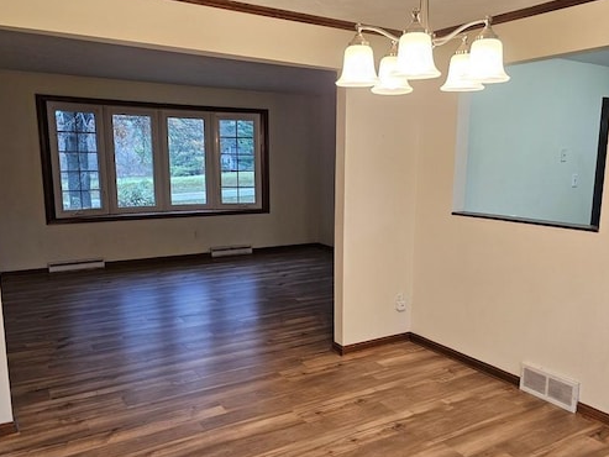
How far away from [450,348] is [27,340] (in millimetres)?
3318

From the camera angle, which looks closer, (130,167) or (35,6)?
(35,6)

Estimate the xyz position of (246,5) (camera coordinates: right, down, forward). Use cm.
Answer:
(-33, -129, 297)

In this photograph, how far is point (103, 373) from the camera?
11.3ft

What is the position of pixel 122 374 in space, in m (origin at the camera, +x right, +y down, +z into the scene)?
(-1.22, 0.99, 3.43)

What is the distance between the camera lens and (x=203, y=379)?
10.9 ft

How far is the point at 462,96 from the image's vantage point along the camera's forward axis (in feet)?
11.2

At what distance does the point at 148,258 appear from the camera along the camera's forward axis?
708 cm

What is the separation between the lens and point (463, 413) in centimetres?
282

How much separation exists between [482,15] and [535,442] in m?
2.49

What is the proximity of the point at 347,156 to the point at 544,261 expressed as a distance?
1.46 m

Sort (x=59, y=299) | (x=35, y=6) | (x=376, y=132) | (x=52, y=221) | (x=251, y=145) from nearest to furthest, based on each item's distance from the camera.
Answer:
1. (x=35, y=6)
2. (x=376, y=132)
3. (x=59, y=299)
4. (x=52, y=221)
5. (x=251, y=145)

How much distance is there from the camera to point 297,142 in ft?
26.1

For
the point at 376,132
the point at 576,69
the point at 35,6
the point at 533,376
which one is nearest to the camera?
the point at 35,6

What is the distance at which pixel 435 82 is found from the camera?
3576 millimetres

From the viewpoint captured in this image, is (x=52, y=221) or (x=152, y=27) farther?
(x=52, y=221)

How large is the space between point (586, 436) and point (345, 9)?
2.76 meters

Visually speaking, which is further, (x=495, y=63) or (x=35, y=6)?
(x=35, y=6)

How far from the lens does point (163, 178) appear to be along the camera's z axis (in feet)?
23.3

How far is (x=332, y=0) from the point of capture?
2.85 m

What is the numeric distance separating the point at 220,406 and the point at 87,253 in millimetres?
4450

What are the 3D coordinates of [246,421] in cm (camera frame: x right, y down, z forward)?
(-32, 108, 278)

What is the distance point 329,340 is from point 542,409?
169cm
